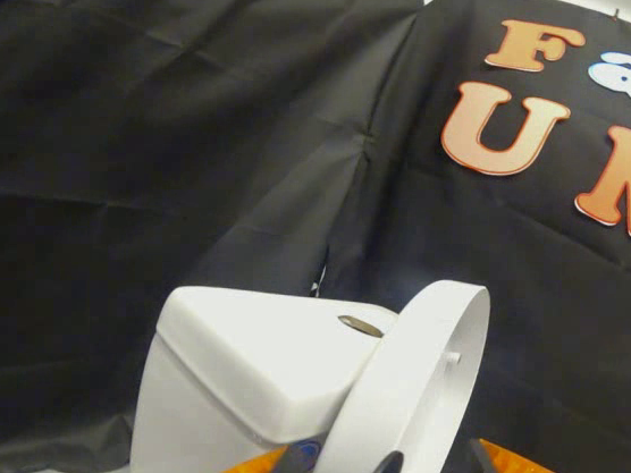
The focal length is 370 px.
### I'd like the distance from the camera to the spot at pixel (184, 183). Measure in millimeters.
approx. 863 mm

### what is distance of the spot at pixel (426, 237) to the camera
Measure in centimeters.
approx. 117.9 cm

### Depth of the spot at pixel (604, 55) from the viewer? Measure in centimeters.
approx. 87.5 cm

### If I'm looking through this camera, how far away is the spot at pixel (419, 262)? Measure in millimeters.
approx. 1173 mm

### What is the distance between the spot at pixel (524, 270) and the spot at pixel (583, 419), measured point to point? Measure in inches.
approx. 21.9 in

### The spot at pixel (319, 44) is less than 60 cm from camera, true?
no

